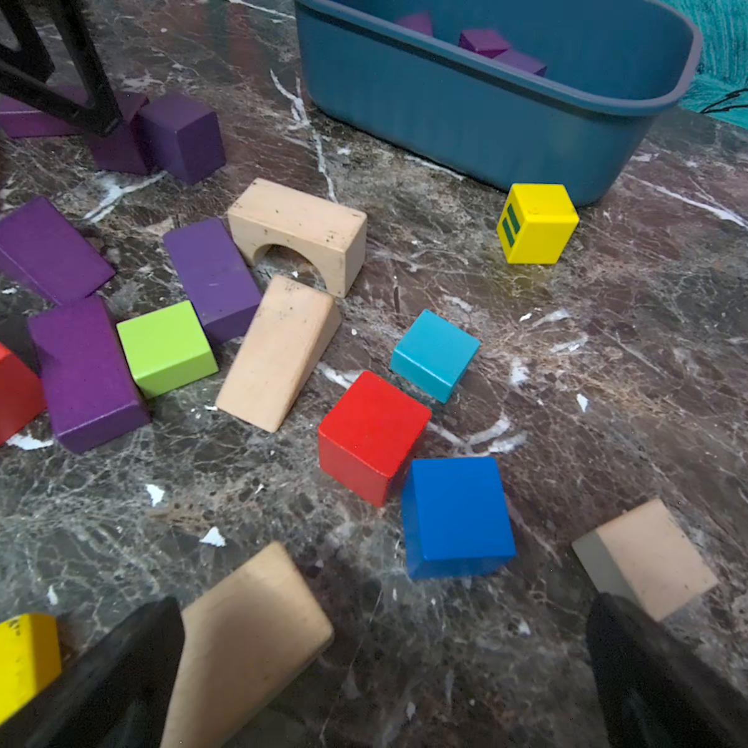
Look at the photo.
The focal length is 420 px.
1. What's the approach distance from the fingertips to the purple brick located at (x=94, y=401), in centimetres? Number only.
7.4
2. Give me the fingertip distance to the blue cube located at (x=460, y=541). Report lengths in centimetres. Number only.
4.0
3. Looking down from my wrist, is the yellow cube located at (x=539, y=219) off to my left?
No
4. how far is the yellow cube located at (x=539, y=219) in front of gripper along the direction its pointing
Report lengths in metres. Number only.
0.164
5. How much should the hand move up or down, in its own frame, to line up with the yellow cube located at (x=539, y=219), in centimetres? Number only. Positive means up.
6.2
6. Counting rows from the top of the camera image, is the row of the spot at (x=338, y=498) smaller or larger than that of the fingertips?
Smaller
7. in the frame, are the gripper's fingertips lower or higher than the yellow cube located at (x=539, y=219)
Lower
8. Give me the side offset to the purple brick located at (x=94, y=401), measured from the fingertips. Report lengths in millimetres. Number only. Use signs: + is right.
-107
